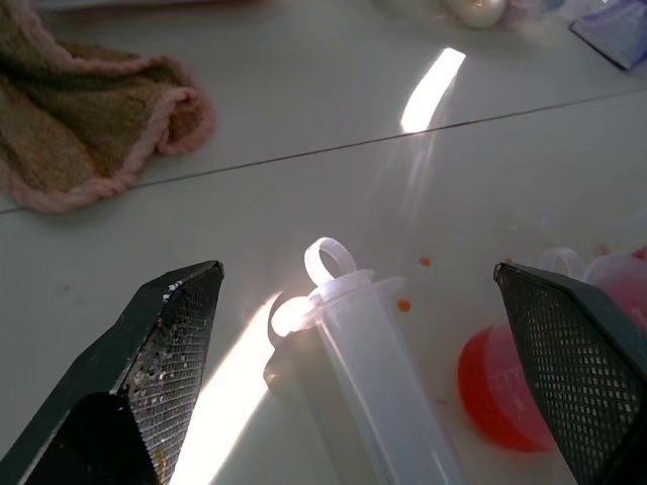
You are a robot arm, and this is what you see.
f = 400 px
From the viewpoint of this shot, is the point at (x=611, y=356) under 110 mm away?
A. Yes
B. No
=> A
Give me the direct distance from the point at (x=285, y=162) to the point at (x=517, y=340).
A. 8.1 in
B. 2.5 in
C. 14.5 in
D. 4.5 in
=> A
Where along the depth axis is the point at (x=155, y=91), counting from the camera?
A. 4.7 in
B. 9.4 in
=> B
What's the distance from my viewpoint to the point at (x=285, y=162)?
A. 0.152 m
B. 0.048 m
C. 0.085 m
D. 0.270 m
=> D
